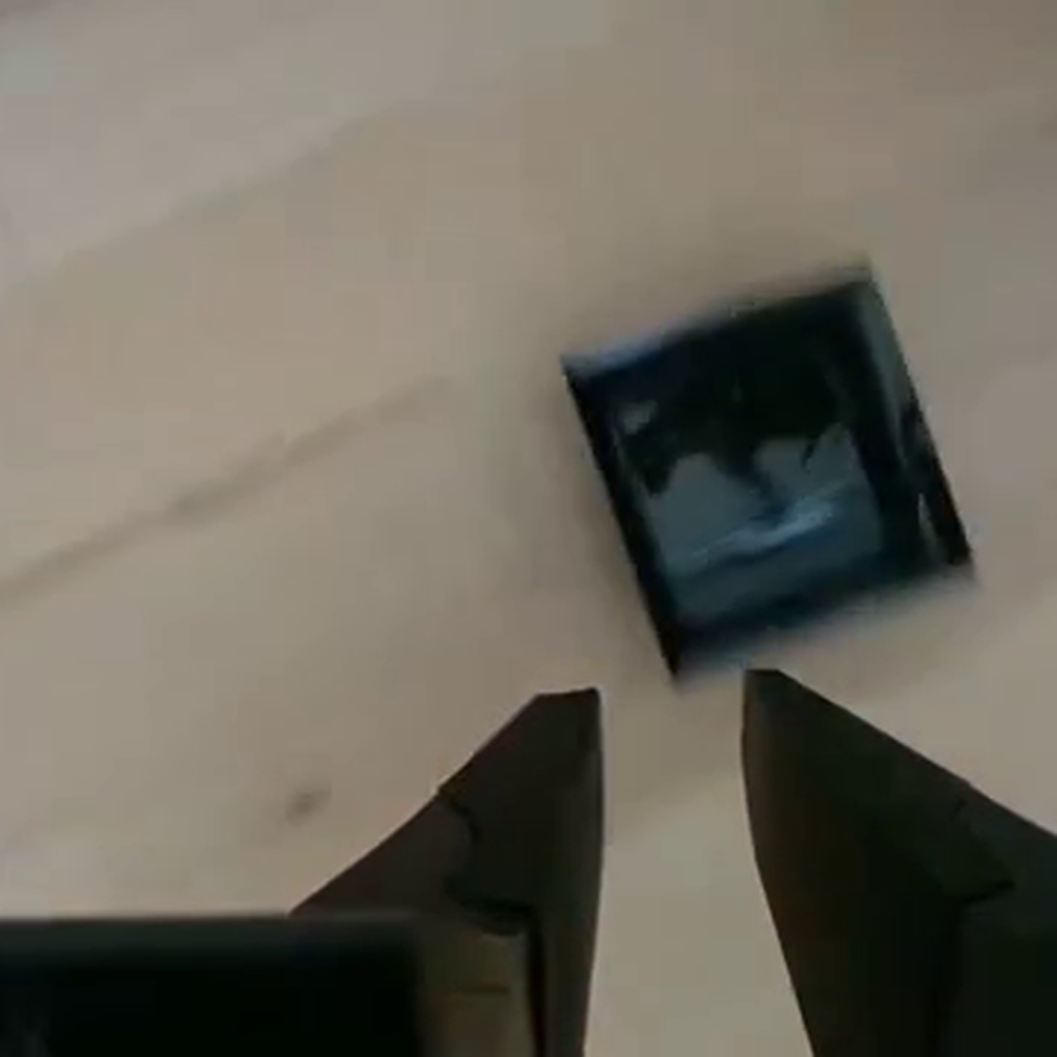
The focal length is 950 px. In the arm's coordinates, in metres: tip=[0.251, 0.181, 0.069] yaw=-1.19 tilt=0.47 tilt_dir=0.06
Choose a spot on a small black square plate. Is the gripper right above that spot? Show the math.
Small black square plate: at (773, 471)
Going straight down, the gripper lands at: (567, 673)
Error right in the image ≈ 0.037 m
Error up in the image ≈ 0.038 m
Image right, in the arm's axes = (cos(yaw), sin(yaw)) = (cos(-1.19), sin(-1.19)) = (0.372, -0.928)
Image up, in the arm's axes = (-sin(yaw), cos(yaw)) = (0.928, 0.372)
Move = error right × image right + error up × image up = 0.037 × (0.372, -0.928) + 0.038 × (0.928, 0.372) = (0.049, -0.020) m
New position = tip + move = (0.251, 0.181) + (0.049, -0.020) = (0.300, 0.161) m
Length of the move = √(0.049² + (-0.020)²) = 0.053 m
Lined up (within 0.02 m)? 0.053 ≥ 0.02, so no
